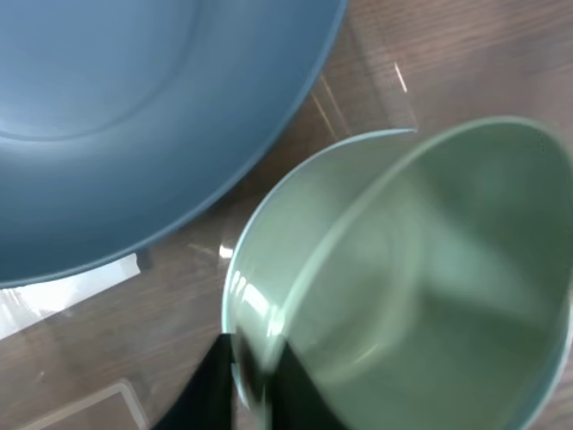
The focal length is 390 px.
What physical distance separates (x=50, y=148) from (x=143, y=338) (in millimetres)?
89

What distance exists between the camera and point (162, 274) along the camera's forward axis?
0.553ft

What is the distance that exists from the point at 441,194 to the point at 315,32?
0.228 ft

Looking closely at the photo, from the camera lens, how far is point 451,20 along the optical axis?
18.9cm

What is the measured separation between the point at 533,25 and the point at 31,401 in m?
0.292

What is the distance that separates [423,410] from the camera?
0.450 feet

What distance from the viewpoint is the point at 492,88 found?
0.636 ft

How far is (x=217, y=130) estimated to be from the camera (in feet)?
0.418

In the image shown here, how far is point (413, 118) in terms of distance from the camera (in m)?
0.187

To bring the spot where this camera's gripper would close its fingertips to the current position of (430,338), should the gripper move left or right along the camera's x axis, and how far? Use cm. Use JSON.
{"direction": "right", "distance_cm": 6.1}

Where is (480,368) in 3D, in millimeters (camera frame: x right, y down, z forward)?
(68, 54, 141)

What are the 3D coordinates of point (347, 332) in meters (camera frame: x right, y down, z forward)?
(0.022, 0.043, 0.143)

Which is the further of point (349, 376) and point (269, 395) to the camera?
point (349, 376)

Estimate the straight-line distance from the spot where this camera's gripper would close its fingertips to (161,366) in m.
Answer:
0.095

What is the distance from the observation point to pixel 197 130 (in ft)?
0.435

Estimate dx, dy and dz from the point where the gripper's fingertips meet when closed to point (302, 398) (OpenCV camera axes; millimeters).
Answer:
(11, -4, -32)

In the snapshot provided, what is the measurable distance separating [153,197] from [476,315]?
0.121 metres

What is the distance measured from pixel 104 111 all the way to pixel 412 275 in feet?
0.429

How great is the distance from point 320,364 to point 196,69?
0.117 meters

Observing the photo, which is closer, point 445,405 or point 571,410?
point 445,405

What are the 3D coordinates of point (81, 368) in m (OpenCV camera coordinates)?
(-0.091, 0.068, 0.164)

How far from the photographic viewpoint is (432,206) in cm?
14.0

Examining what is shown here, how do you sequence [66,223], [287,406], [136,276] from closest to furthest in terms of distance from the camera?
[287,406] → [66,223] → [136,276]

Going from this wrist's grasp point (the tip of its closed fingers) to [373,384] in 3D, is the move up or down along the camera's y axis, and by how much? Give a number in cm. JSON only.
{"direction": "down", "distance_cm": 2.7}

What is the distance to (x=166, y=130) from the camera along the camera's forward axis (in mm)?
139

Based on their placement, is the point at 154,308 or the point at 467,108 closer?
the point at 154,308

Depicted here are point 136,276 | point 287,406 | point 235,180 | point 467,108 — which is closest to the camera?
point 287,406
